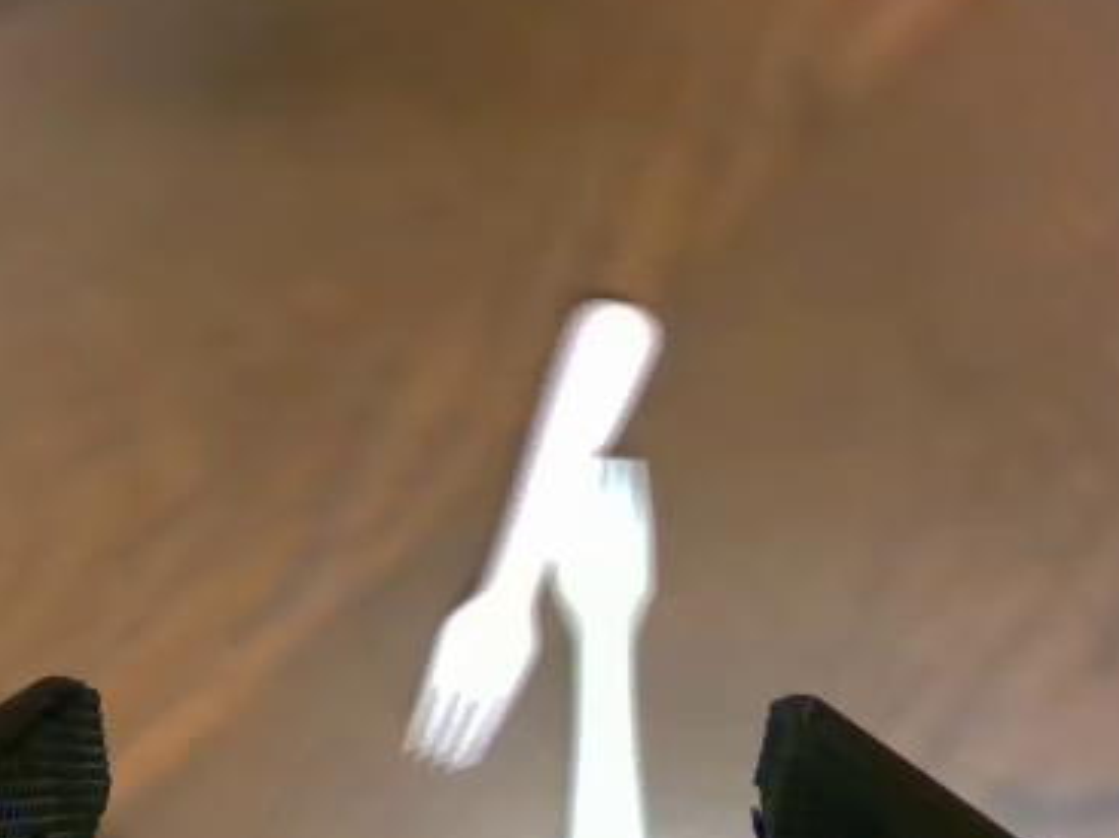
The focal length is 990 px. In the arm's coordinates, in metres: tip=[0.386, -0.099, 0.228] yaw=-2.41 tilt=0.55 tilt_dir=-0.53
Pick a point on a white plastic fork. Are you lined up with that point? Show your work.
White plastic fork: at (605, 348)
Going straight down, the gripper lands at: (558, 576)
Gap right in the image: about 0.016 m
Gap up in the image: about 0.075 m
Image right, in the arm's axes = (cos(yaw), sin(yaw)) = (cos(-2.41), sin(-2.41)) = (-0.744, -0.668)
Image up, in the arm's axes = (-sin(yaw), cos(yaw)) = (0.668, -0.744)
Move = gap right * image right + gap up * image up = 0.016 * (-0.744, -0.668) + 0.075 * (0.668, -0.744) = (0.038, -0.066) m
Goal = tip + move = (0.386, -0.099) + (0.038, -0.066) = (0.424, -0.165) m
Distance to move = sqrt(0.038^2 + (-0.066)^2) = 0.076 m
Lined up (within 0.02 m)? 0.076 >= 0.02, so no
